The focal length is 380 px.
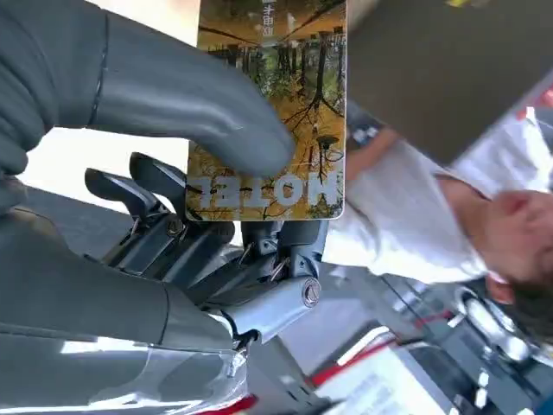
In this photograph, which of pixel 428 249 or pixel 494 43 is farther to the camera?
pixel 428 249

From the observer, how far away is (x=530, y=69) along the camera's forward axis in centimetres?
30.8

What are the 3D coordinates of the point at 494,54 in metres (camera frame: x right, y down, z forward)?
(0.199, -0.140, 0.335)

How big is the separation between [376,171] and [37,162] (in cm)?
51.2

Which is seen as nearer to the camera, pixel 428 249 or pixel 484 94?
pixel 484 94

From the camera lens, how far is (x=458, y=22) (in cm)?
37.6

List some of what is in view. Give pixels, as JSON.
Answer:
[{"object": "card", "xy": [286, 52]}]

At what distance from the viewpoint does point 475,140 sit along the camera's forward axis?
1.009ft

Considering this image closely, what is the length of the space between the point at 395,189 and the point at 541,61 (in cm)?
33.8

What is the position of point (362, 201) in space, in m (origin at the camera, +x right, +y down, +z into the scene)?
(0.149, -0.009, 0.641)

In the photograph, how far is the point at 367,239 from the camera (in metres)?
0.60

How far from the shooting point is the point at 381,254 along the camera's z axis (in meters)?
0.60

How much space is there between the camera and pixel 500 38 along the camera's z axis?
0.34 metres

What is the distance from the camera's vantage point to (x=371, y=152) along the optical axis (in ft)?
2.24

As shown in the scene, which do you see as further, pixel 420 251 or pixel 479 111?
pixel 420 251

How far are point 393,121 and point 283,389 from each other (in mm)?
1167

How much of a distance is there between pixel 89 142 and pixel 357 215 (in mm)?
407

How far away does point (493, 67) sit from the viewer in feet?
1.08
